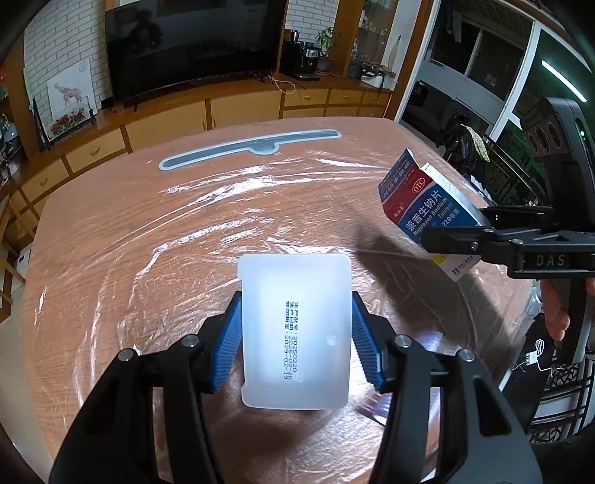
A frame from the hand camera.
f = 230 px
how far past the spot at pixel (202, 263) is the spot at pixel (408, 68), depth-wise
Report lengths in centimetres. -> 147.9
How much distance lies between the spot at pixel (287, 174) and the spot at pixel (274, 132), point to point (centimetres)? -> 10.2
How far back from the lens is the spot at pixel (346, 380) (centimetres)? -> 8.7
